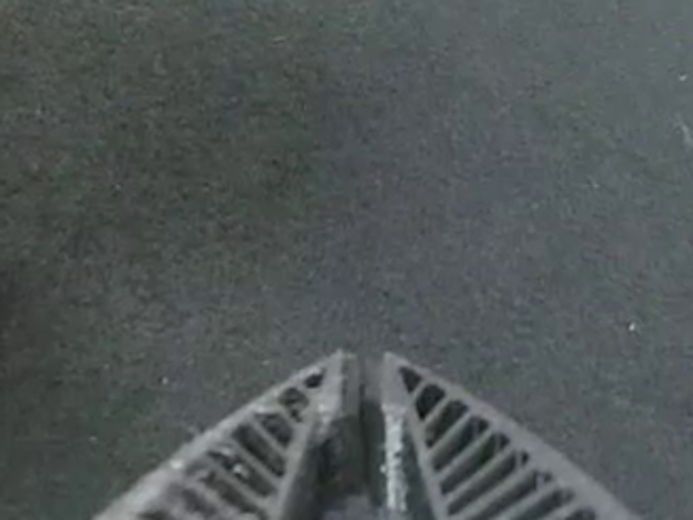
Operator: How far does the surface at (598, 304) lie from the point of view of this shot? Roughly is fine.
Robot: 25 cm
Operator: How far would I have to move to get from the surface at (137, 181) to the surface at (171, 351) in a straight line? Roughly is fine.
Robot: 5 cm
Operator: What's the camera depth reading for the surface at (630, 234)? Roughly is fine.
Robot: 27 cm
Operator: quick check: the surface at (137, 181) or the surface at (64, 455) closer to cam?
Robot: the surface at (64, 455)
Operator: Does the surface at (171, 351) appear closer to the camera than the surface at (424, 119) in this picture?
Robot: yes
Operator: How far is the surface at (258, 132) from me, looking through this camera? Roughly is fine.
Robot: 26 cm
